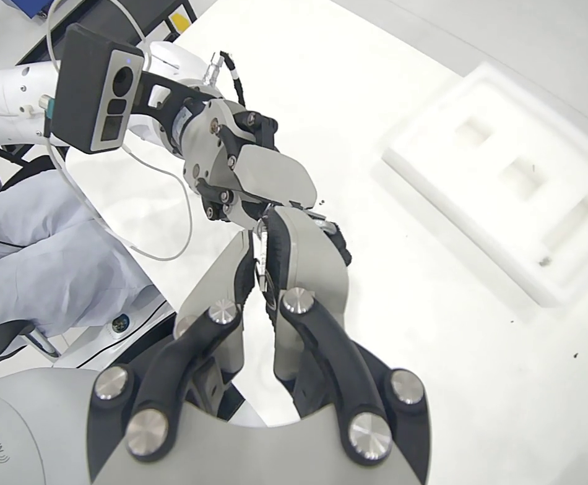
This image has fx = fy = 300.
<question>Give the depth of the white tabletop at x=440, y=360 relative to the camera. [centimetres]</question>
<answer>Around 41.4 cm.</answer>
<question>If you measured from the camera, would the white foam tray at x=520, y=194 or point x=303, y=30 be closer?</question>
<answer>The white foam tray at x=520, y=194.</answer>
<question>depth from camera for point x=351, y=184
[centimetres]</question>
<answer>Around 47.5 cm.</answer>
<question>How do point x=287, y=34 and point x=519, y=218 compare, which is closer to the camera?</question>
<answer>Point x=519, y=218.</answer>
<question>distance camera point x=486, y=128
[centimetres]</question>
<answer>Around 43.3 cm.</answer>
